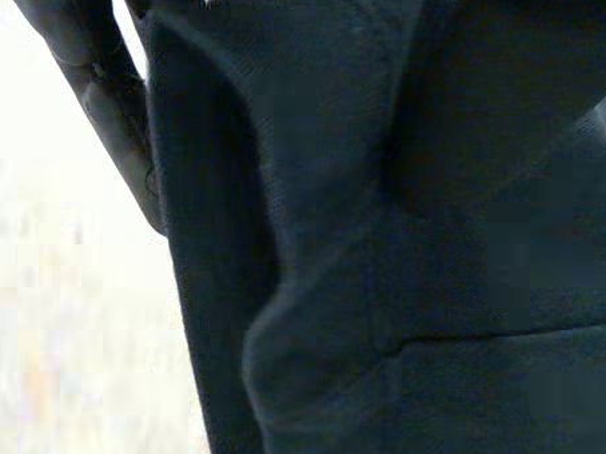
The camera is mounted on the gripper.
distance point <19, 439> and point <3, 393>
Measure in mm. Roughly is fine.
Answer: 51 millimetres.
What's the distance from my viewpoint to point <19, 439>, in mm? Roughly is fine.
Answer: 525 millimetres.
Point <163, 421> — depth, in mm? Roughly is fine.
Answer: 541 millimetres.
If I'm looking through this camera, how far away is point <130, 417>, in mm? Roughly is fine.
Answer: 541 millimetres.
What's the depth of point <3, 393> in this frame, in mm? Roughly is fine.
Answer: 540 millimetres.
